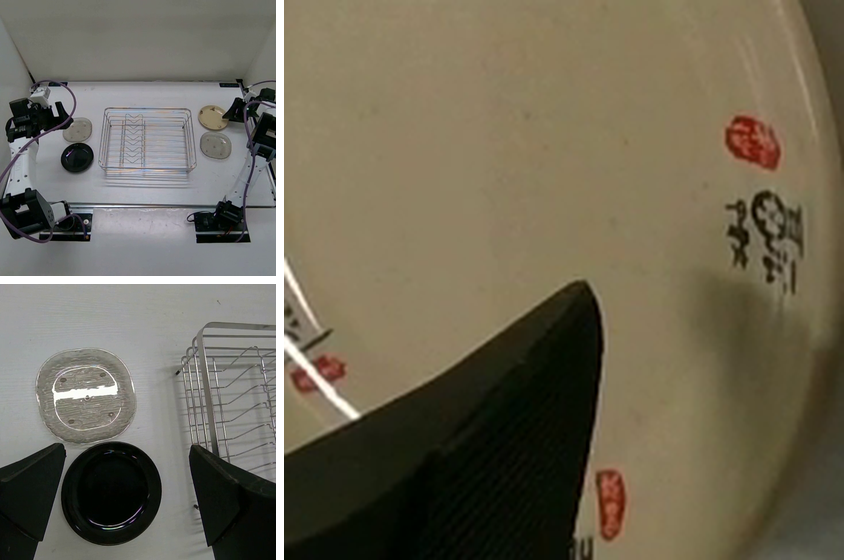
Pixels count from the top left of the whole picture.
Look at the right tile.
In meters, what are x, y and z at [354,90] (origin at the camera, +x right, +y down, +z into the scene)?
(-0.036, -0.034, 0.210)

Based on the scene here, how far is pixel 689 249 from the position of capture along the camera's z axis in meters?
0.170

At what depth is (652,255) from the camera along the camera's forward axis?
0.575 ft

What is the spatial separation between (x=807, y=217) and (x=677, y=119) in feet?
0.101

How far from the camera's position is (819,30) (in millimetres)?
145

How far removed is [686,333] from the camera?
17.4cm

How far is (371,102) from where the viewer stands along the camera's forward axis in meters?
0.208

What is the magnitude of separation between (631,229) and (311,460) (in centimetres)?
8.9

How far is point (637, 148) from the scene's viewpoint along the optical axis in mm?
171

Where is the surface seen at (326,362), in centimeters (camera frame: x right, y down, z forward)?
(-4.4, 1.5, 23.1)

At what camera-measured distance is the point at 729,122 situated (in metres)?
0.157

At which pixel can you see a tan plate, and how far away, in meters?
(435, 82), 0.196 meters

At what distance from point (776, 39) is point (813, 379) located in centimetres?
4.5

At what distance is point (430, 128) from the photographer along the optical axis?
200 millimetres

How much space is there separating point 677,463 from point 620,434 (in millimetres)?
13
